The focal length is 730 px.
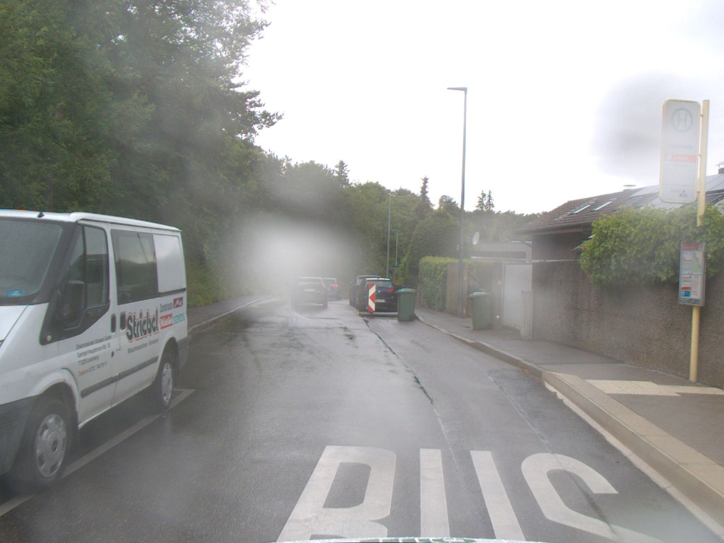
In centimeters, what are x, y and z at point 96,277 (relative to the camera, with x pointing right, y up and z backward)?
(-218, -5, -605)

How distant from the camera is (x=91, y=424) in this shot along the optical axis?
5.84 metres

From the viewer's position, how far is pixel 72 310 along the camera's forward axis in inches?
203

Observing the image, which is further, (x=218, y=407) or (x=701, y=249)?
(x=701, y=249)

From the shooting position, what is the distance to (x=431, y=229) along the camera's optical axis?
125 ft

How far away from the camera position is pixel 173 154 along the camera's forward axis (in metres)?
22.4

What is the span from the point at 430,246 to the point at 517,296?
692 inches

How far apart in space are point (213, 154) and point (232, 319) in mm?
5202

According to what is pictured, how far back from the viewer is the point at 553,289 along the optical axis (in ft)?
54.1

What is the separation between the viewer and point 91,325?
5763mm

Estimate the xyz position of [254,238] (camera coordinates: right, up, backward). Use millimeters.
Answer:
(-8302, 2439, -57033)

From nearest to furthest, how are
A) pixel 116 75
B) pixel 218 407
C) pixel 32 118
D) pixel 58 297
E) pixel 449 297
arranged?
1. pixel 58 297
2. pixel 218 407
3. pixel 32 118
4. pixel 116 75
5. pixel 449 297

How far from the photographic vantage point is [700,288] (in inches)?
385

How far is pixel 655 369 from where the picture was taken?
439 inches

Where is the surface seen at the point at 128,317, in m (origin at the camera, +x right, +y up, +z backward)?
(-2.05, -0.39, -6.49)

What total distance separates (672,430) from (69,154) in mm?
9238

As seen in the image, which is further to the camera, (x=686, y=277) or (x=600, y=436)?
(x=686, y=277)

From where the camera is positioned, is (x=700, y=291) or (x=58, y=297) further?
(x=700, y=291)

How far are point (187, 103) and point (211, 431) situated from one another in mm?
18792

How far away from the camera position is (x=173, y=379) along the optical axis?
803 centimetres

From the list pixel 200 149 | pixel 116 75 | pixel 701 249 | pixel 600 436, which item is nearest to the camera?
pixel 600 436

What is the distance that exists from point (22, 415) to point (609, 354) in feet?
35.5

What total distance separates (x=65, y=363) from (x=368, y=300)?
74.2ft
